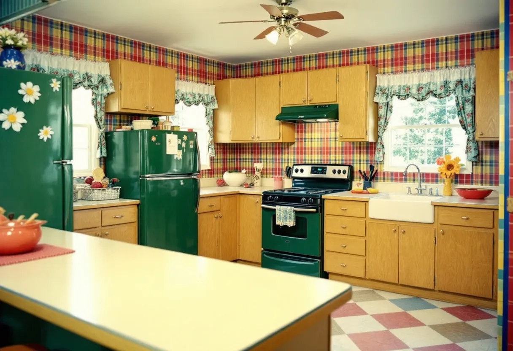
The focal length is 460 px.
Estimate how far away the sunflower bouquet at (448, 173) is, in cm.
441.0
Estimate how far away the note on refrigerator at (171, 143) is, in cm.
438.7
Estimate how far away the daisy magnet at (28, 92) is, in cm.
292.8
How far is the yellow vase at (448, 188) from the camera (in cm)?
444.9
